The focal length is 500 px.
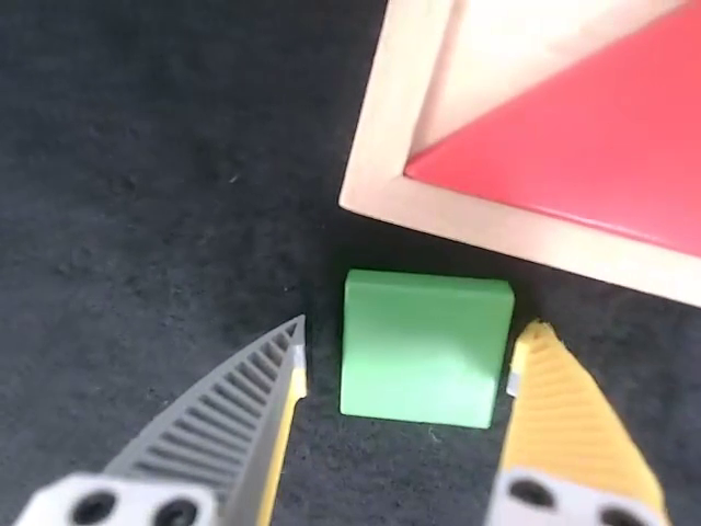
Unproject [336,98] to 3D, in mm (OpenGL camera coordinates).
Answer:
(0, 30, -93)

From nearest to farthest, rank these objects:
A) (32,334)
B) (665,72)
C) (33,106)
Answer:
(665,72), (33,106), (32,334)

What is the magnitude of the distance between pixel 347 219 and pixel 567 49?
0.050m

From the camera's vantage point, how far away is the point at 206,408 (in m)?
0.092

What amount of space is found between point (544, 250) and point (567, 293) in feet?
0.048

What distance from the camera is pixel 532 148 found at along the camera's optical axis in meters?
0.087

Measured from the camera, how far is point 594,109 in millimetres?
83

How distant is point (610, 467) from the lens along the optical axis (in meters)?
0.077

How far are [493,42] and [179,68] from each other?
5.8cm

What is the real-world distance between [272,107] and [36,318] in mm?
81

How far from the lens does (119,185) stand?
0.106 metres

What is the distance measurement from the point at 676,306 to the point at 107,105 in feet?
0.397

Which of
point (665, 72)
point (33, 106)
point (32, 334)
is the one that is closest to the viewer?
point (665, 72)

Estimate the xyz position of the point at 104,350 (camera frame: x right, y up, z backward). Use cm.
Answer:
(-5.9, -2.4, -12.5)

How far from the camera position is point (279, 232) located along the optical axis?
0.346ft

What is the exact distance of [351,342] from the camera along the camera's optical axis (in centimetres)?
10.8

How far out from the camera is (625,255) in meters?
0.092

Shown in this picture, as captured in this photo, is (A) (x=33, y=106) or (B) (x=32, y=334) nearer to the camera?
(A) (x=33, y=106)

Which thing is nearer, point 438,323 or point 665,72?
point 665,72

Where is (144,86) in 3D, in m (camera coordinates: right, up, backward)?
(-0.038, 0.033, -0.097)

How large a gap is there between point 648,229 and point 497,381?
1.67 inches

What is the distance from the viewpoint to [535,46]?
0.086 meters

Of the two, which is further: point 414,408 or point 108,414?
point 108,414
